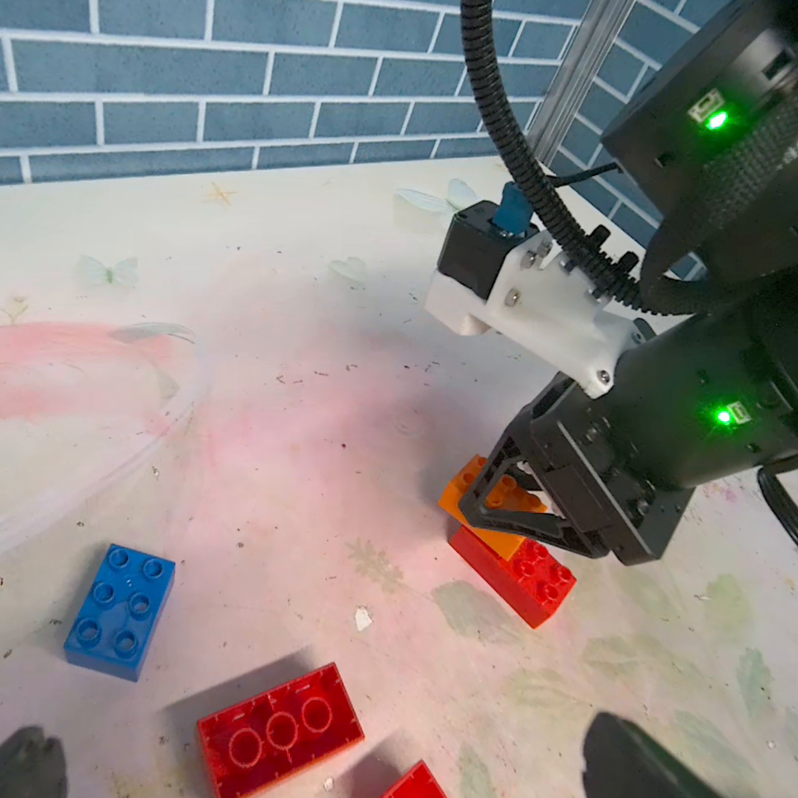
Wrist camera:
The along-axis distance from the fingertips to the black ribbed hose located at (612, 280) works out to 5 in.
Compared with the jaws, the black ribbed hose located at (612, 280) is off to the right.
